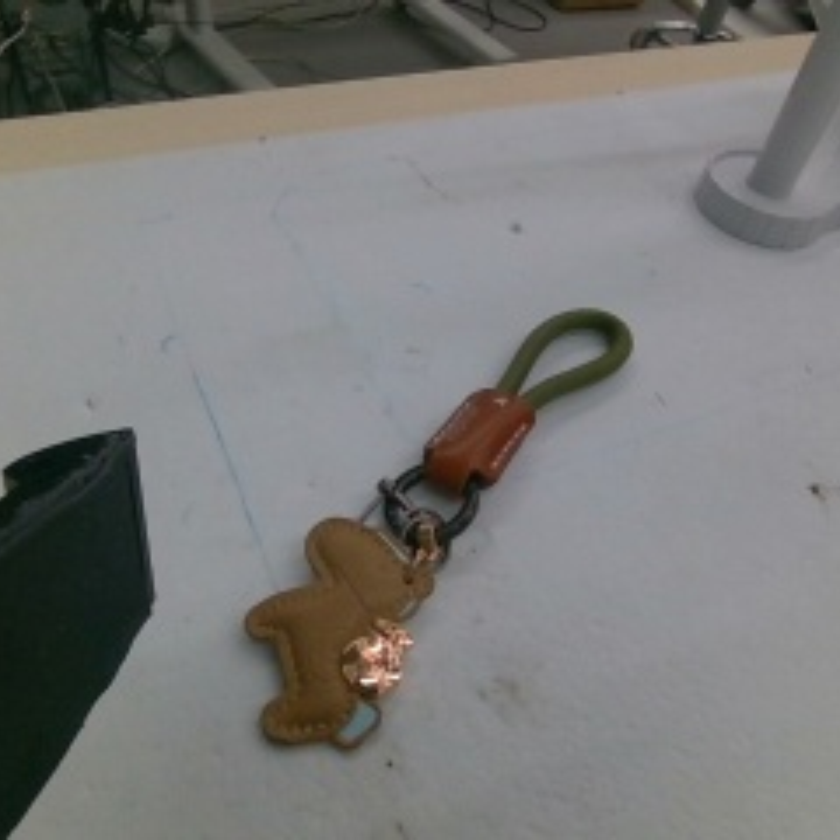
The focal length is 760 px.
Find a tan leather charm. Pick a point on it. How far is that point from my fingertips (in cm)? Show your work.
Where the fingertips would meet: at (499, 469), depth ≈ 11.4 cm
Tan leather charm: at (327, 621), depth ≈ 18.7 cm
Ahead = object depth - fingertip depth = 18.7 - 11.4 = 7.3 cm
Right of the fingertips ≈ -3.6 cm
Down from the fingertips ≈ 4.2 cm
Total distance = √(ahead² + right² + down²) = √(7.3² + (-3.6)² + 4.2²) = 9.2 cm
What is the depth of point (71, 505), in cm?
7.4
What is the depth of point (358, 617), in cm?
18.8
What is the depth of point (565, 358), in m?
0.270
